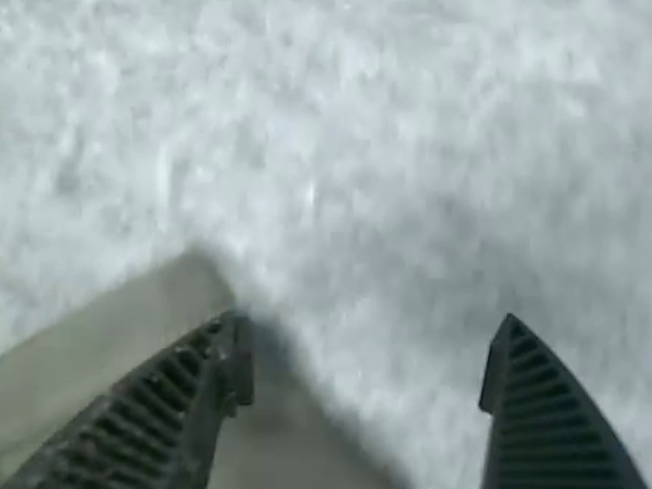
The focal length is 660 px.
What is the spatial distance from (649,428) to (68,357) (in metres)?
0.13

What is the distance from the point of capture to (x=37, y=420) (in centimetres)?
14.4

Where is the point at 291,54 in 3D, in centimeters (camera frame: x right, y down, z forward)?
(-0.6, -3.4, 11.7)

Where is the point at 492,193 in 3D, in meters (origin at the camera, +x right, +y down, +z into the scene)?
(0.032, -0.010, 0.127)

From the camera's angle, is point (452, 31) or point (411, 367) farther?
point (411, 367)

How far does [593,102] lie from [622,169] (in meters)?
0.01

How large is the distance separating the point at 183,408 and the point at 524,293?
7.2cm

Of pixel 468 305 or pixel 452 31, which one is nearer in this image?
pixel 452 31

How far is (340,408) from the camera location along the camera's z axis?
5.74 inches

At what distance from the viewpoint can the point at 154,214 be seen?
12.8 cm

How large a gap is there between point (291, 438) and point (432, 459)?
32 mm

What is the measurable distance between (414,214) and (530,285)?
2.8 cm

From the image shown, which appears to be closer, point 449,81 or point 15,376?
point 449,81

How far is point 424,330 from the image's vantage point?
138mm

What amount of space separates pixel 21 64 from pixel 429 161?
3.00 inches

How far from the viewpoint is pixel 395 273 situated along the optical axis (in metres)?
0.13

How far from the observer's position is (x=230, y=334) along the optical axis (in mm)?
122

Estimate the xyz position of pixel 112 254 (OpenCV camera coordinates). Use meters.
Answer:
(-0.043, 0.002, 0.131)

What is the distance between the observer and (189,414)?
10.3 centimetres

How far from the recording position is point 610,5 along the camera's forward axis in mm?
115

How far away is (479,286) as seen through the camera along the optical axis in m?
0.14
